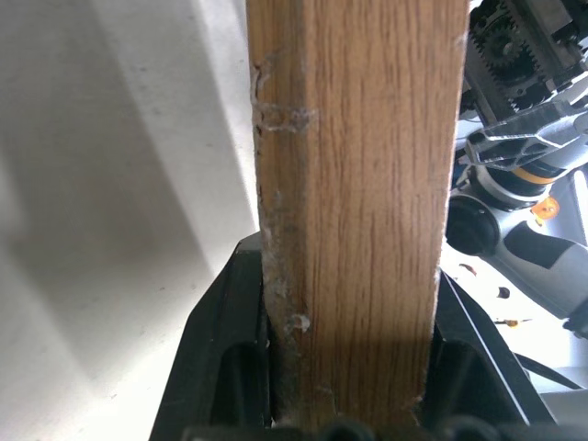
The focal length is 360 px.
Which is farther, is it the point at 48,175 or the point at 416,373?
the point at 48,175

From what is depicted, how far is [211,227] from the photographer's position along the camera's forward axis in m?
0.159

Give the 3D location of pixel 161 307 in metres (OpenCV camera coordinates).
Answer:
(-0.047, 0.030, 0.128)

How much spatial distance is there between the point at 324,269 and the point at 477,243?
32.1cm

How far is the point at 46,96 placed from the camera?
0.101 meters

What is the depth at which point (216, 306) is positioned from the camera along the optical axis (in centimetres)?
6.9

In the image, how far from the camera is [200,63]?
0.166 m

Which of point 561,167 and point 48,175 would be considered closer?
point 48,175

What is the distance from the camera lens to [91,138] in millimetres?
112

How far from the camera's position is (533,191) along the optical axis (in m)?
0.295

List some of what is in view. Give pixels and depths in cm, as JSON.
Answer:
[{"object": "light-wood rail", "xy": [354, 211], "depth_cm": 5.5}]

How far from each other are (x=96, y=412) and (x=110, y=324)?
2.5cm

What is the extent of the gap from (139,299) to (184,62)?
0.101m

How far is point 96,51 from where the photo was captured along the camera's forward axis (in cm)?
11.7

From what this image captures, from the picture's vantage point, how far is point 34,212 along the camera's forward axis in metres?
0.094

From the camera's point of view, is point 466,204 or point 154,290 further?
point 466,204

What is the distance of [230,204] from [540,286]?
11.19 inches

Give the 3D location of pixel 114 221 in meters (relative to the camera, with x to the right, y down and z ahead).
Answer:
(-0.057, 0.000, 0.115)
